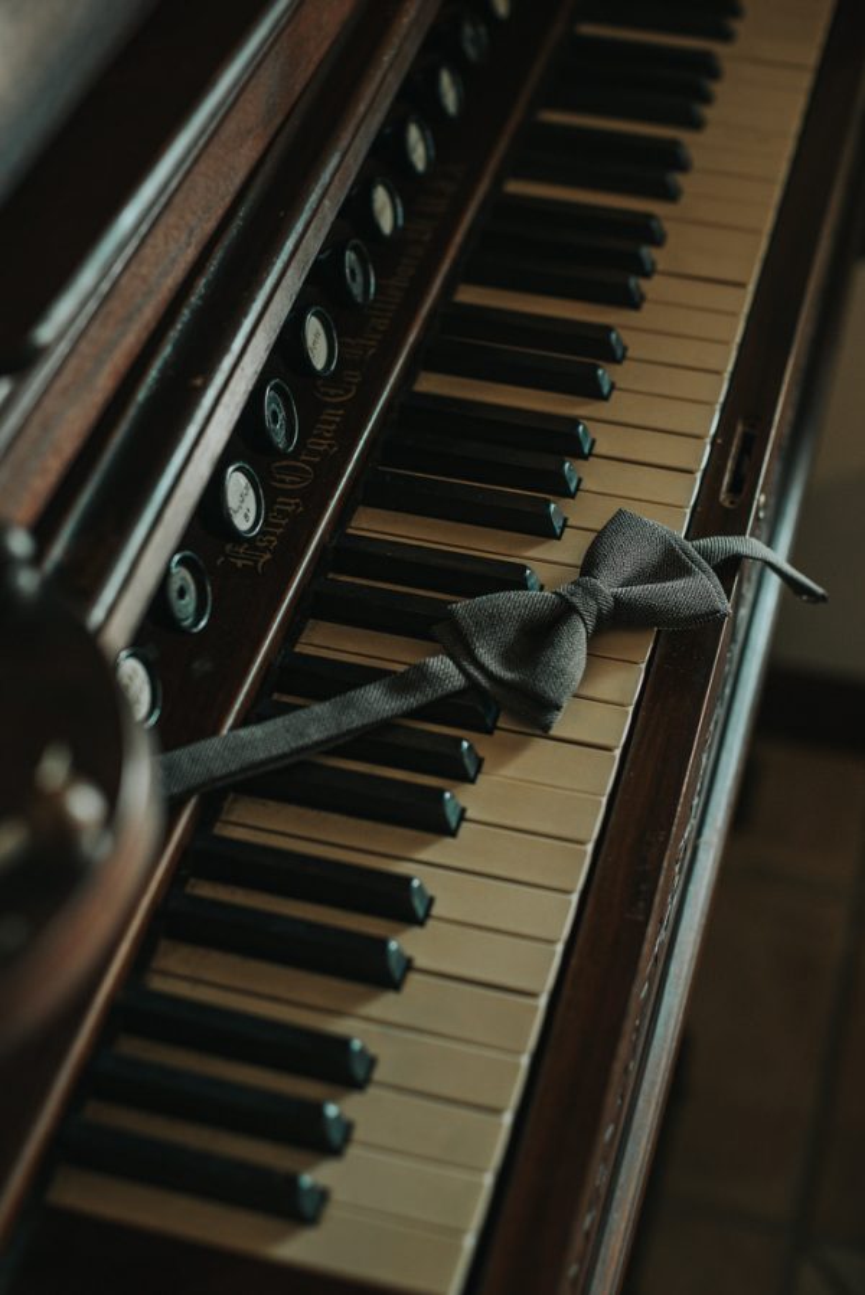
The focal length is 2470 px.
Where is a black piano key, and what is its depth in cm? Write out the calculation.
Location: (191, 1171)
Edge pixels: (61, 1137), (323, 1203)
Size in the image = sqrt((323 - 61)^2 + (1203 - 1137)^2) = 270 px
True size ≈ 8.8 cm
Distance from the camera = focal length * true size / size in the image = 2470 * 8.8 / 270 = 80.5 cm
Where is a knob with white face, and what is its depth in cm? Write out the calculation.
Location: (139, 686)
Edge pixels: (127, 648), (152, 726)
Size in the image = sqrt((152 - 127)^2 + (726 - 648)^2) = 82 px
True size ≈ 2.9 cm
Distance from the camera = focal length * true size / size in the image = 2470 * 2.9 / 82 = 87.4 cm
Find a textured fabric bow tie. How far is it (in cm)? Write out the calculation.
Location: (506, 648)
Edge pixels: (166, 787), (760, 545)
Size in the image = sqrt((760 - 166)^2 + (787 - 545)^2) = 641 px
True size ≈ 24.1 cm
Distance from the camera = focal length * true size / size in the image = 2470 * 24.1 / 641 = 92.9 cm
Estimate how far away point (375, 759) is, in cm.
90.9
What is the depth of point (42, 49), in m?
0.880
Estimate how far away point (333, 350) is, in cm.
100.0
